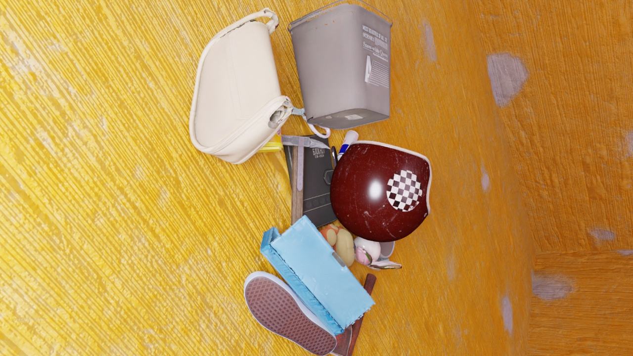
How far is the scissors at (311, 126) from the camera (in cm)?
101.5
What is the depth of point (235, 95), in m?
0.71
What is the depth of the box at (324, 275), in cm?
86.8
